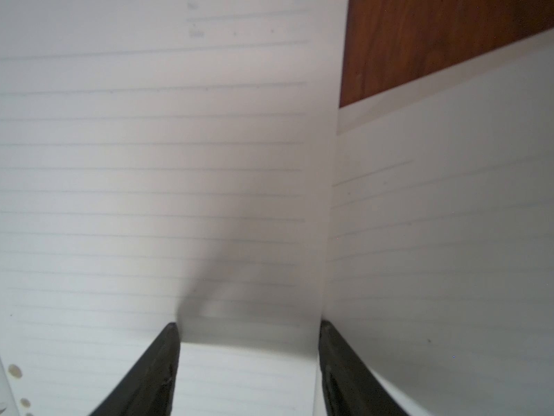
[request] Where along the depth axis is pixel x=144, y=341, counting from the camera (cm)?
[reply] 9.6
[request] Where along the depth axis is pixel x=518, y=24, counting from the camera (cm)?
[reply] 7.2
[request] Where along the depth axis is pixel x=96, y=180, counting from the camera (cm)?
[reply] 7.8
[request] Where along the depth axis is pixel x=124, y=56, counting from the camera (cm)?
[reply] 6.8
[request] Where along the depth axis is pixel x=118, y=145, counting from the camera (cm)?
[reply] 7.4
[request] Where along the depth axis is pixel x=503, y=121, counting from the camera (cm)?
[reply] 7.8
